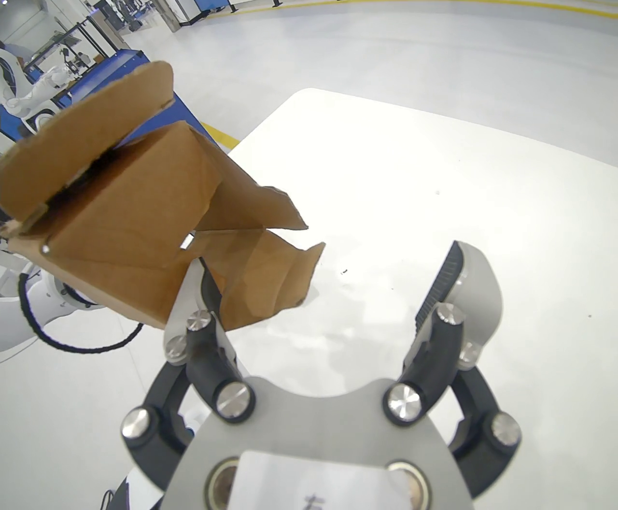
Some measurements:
**Depth-wise, how much farther is pixel (109, 412) than the white label @ (309, 484)? Answer in centimeters. Answer in JSON.**
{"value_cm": 93.4}

**Depth-wise, how much farther is pixel (441, 48) than pixel (389, 162)? Answer in centimeters. Answer in JSON.**
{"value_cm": 131.1}

**Depth-wise, how much farther is pixel (541, 258) than pixel (575, 318)? Answer in centimeters. Answer in JSON.**
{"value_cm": 4.2}

**Quick check: how far is pixel (109, 412) from the white label @ (309, 484)? Answer in centimeters. Answer in JSON.**
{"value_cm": 154.2}

**From the camera, how far is pixel (560, 250)? Answer in centimeters. Answer in JSON.**
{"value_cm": 30.2}

